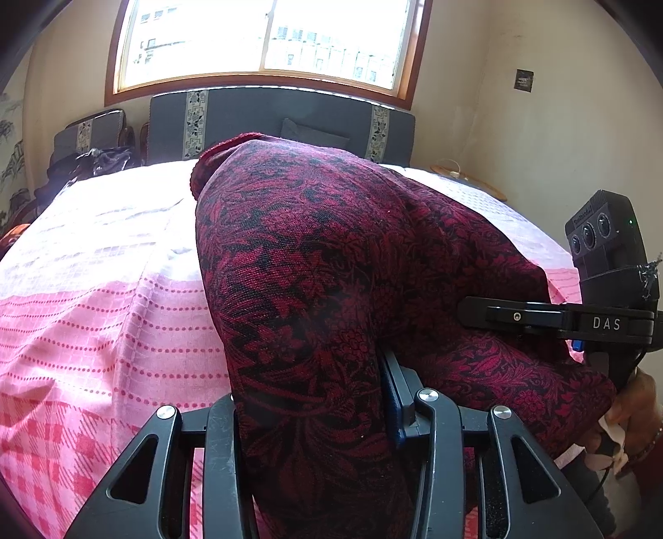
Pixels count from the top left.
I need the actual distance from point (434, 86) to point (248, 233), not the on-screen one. about 79.4 in
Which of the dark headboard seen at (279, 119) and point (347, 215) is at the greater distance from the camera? the dark headboard seen at (279, 119)
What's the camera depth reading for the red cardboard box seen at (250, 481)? I can't find the red cardboard box in this picture.
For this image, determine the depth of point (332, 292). about 3.2 in
